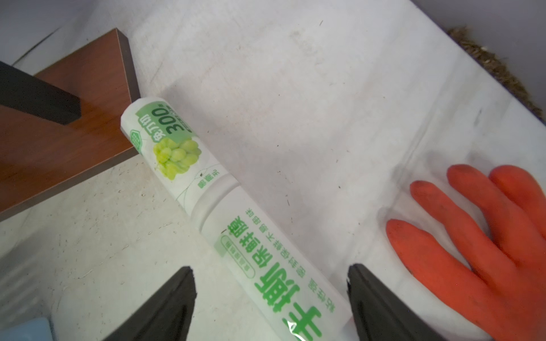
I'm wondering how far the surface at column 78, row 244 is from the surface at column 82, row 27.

27.8 centimetres

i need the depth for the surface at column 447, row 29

18.0 centimetres

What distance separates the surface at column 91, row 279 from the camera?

19.8 centimetres

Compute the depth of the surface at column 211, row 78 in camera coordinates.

21.5 centimetres

